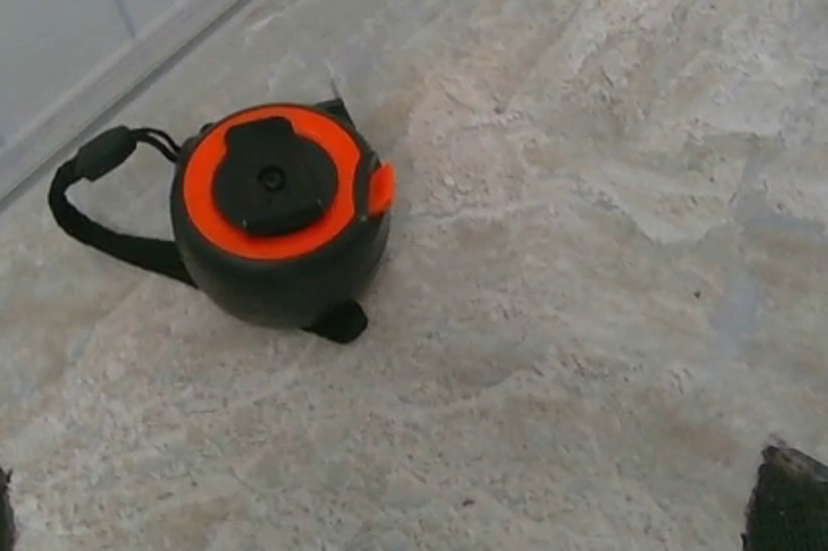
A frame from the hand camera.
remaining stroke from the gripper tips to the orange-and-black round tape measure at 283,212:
0.094 meters
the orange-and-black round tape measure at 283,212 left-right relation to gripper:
Left
